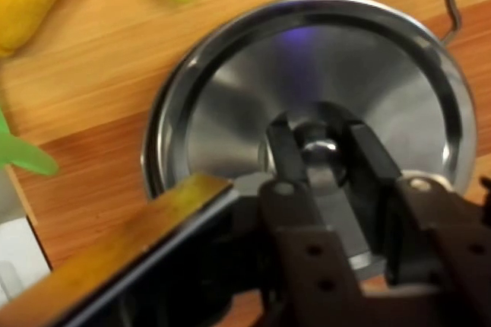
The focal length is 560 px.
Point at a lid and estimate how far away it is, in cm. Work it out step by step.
Position in the image: (321, 49)
Edge pixels: (158, 96), (469, 92)
Span in the image = √((469 − 158)² + (96 − 92)²) = 311 px
Real span ≈ 9.7 cm
Depth = focal length × real span ÷ span in the image = 560 × 9.7 ÷ 311 = 17.5 cm
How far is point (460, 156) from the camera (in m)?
0.177
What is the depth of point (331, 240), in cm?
10.1
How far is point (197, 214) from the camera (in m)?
0.114
